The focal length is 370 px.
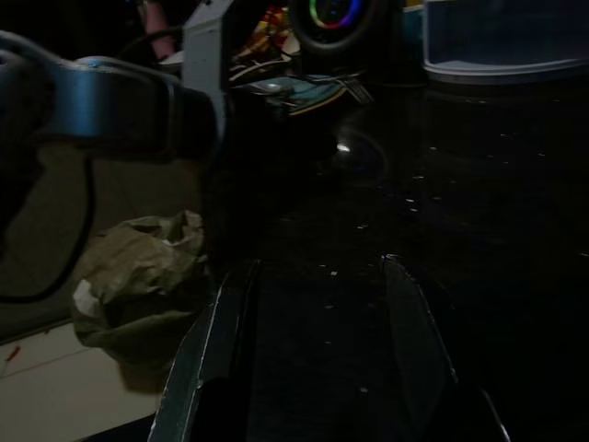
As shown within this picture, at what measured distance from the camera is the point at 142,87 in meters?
0.214

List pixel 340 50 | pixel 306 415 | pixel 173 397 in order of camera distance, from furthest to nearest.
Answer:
pixel 340 50 > pixel 306 415 > pixel 173 397

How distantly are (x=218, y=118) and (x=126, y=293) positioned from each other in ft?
3.247

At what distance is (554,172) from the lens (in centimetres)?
24.7

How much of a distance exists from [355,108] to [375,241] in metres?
0.293

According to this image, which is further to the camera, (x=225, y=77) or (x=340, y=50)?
(x=340, y=50)

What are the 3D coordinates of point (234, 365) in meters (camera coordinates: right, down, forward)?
(-0.012, 0.029, 0.071)

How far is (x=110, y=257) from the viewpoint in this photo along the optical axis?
117.0 centimetres

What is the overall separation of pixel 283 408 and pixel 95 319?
1160 millimetres

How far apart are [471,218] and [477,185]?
0.043 meters

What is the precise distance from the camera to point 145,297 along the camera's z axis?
3.595 feet

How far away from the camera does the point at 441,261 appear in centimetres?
19.2

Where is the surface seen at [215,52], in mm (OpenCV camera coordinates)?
(-54, -112, 254)

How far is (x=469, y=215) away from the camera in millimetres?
221

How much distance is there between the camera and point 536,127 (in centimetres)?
31.3

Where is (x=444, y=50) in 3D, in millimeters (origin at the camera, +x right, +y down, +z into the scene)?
(217, -237, 532)

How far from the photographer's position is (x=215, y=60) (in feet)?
0.835

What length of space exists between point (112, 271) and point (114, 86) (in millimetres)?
1062

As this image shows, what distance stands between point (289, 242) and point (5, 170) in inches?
6.24

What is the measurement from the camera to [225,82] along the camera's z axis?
255mm

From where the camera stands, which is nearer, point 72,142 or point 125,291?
point 72,142

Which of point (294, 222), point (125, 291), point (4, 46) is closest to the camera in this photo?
point (4, 46)

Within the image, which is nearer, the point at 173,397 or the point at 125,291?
the point at 173,397
